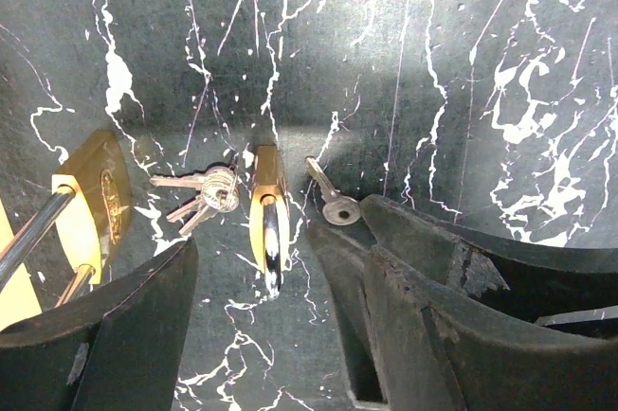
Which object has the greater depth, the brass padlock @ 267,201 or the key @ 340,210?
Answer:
The key.
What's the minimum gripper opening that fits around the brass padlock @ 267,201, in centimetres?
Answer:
1.7 centimeters, roughly.
